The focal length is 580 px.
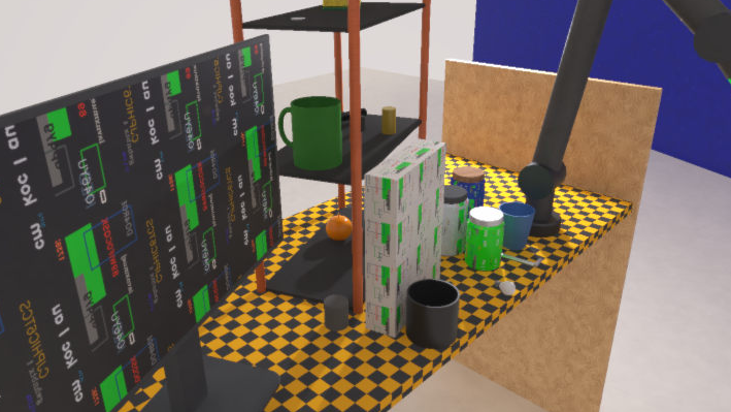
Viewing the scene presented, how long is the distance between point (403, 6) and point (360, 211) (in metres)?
0.450

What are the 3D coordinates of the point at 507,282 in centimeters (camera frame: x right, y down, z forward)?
(27.5, 14.7, 113.6)

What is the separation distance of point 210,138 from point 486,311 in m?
0.608

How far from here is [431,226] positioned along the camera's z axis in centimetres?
108.0

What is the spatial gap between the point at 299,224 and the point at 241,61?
2.137ft

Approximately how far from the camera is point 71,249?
56.8 centimetres

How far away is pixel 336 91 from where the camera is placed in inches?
54.23

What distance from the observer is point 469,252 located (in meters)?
1.222

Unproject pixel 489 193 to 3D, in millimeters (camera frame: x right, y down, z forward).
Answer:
(338, -34, 1600)

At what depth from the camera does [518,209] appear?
1.334m

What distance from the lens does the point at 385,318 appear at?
40.03 inches

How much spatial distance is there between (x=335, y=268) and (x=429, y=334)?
0.306m

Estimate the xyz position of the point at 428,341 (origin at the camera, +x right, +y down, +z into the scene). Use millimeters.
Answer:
(106, 228, 989)

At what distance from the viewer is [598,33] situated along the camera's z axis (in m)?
1.166

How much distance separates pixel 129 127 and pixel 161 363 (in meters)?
0.308

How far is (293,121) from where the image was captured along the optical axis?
1.027 m

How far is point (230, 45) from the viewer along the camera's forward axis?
80.2cm

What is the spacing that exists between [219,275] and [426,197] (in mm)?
385
